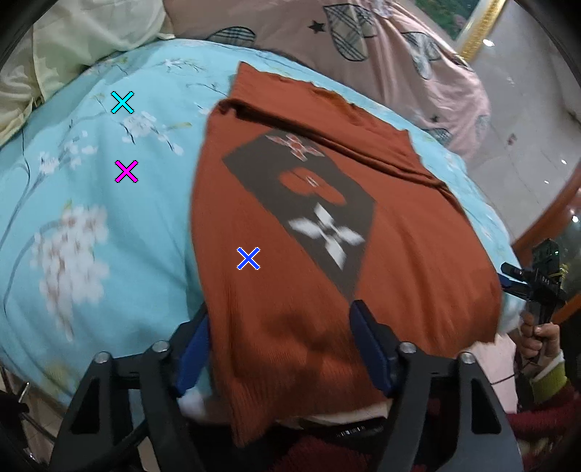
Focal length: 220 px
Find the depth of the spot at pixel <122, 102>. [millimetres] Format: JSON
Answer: {"answer_mm": 203}
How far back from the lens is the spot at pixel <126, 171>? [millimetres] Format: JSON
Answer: {"answer_mm": 159}
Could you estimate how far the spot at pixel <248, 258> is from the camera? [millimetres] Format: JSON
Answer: {"answer_mm": 147}
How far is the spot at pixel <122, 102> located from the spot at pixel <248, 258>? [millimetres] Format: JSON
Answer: {"answer_mm": 297}
